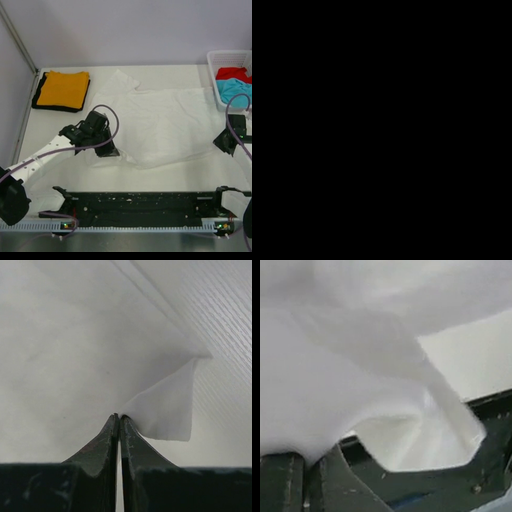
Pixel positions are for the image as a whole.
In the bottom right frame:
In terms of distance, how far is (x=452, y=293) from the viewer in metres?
0.317

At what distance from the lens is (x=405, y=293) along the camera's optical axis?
292 mm

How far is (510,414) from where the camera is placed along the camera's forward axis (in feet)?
1.441

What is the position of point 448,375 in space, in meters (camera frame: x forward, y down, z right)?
(0.366, -0.008, 0.041)

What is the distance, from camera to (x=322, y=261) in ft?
0.803

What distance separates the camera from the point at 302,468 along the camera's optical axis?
0.110 metres

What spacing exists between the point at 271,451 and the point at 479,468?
36.3 centimetres

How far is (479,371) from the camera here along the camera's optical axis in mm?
387

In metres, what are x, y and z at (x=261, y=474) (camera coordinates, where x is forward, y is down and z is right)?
(0.102, 0.018, -0.025)

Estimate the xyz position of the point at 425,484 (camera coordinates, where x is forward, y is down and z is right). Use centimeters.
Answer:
(42.8, 7.9, 3.0)

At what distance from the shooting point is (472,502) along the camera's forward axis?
49.5cm

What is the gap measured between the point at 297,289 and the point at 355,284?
0.034 m

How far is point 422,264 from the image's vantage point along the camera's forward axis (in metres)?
0.287

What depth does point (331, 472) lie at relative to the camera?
106 millimetres
